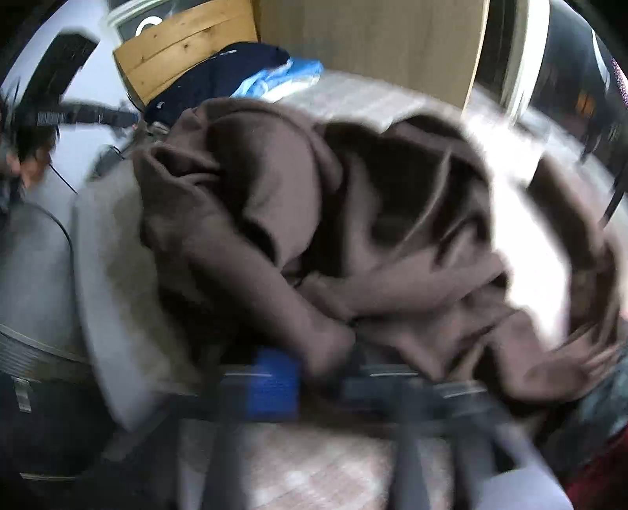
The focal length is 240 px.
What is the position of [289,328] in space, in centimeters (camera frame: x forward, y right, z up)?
(9.3, -1.0, -2.7)

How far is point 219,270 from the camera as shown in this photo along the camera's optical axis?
94 millimetres

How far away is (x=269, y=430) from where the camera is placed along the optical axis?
0.113m

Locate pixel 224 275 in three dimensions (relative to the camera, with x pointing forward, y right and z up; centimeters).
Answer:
(9.4, -3.7, -0.6)

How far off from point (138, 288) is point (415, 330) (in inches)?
8.37

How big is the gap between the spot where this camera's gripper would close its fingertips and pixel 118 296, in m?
0.184

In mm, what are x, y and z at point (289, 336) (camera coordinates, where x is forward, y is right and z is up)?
(92, -10, -30)

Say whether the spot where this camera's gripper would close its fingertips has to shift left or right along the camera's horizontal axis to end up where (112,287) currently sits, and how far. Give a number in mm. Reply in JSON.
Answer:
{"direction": "left", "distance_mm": 196}

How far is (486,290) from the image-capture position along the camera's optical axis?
0.431 feet

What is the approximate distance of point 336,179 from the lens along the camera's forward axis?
13.7 centimetres

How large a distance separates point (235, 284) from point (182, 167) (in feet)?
0.295

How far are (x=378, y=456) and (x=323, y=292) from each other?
0.332 ft

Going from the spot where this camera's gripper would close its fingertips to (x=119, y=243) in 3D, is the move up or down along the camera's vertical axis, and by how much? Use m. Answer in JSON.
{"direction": "up", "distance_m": 0.054}

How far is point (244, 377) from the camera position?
7.2 centimetres

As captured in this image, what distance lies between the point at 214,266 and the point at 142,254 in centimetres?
14.7

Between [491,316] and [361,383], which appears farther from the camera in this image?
[491,316]

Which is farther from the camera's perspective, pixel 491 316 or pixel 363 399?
pixel 491 316

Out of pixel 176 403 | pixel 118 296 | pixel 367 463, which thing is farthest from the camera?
pixel 118 296

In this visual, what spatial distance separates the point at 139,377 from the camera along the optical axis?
0.435 ft

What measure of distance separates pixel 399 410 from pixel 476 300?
10.8 centimetres

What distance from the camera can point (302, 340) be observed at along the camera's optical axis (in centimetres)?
9.3

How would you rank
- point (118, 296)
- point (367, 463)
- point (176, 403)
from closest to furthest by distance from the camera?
point (176, 403) → point (367, 463) → point (118, 296)

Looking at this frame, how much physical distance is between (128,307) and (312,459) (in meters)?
0.184

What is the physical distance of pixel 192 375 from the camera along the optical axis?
13.3cm

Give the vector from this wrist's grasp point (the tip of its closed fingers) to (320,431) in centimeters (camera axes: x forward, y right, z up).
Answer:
(-1.9, 0.3, -5.9)

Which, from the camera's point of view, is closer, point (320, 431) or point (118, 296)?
point (320, 431)

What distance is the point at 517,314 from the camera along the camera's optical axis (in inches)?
4.64
